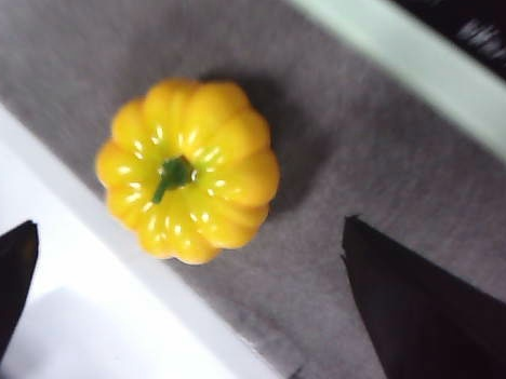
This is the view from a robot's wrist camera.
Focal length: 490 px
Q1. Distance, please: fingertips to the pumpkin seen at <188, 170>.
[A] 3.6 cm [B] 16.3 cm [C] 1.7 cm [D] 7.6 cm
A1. D

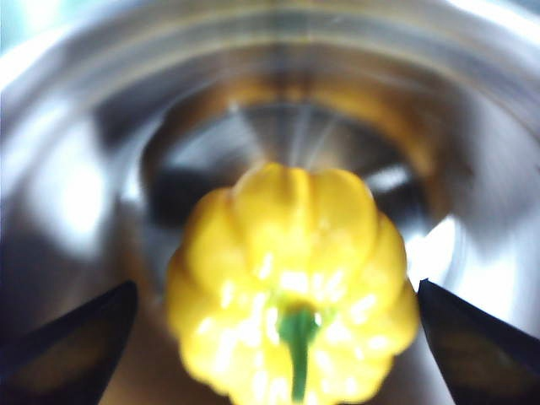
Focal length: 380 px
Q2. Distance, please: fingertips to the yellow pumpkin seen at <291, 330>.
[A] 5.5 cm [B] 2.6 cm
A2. B

